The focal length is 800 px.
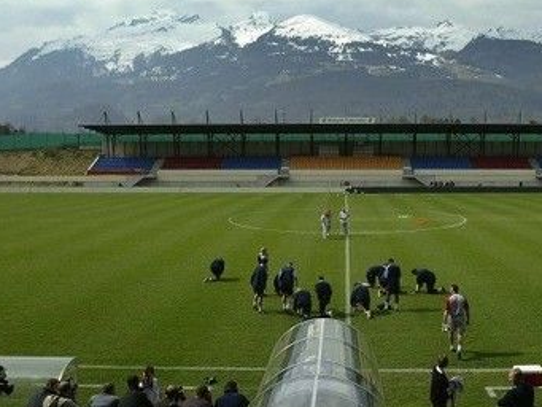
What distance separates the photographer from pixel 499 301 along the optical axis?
962 inches

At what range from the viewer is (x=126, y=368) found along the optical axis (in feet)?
60.4

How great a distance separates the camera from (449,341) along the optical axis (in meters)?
20.0

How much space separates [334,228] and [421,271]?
61.7 ft

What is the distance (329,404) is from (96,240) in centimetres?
3478

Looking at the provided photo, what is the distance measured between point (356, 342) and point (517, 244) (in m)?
29.8

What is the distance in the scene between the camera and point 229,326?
22.1 meters

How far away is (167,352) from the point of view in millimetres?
19650

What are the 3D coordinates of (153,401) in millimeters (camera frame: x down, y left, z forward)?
(2890, 1704, 11959)

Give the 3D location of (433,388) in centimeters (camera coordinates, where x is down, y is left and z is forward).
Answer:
(296, -259, 1267)

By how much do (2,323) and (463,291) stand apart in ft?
46.5

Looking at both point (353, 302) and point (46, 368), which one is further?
point (353, 302)

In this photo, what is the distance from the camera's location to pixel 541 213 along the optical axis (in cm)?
5124

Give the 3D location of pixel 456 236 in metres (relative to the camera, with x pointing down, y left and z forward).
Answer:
(1.66, -9.42, 40.08)

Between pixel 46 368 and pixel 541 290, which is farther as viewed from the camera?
pixel 541 290

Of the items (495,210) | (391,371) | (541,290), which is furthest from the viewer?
(495,210)

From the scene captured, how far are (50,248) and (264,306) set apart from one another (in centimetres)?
1648

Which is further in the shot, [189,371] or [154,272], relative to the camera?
[154,272]

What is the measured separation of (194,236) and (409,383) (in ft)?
84.7

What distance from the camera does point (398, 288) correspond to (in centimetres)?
2436

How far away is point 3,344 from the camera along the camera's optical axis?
20715 mm

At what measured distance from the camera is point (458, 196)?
2720 inches

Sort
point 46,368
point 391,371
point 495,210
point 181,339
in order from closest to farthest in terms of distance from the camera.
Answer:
1. point 46,368
2. point 391,371
3. point 181,339
4. point 495,210
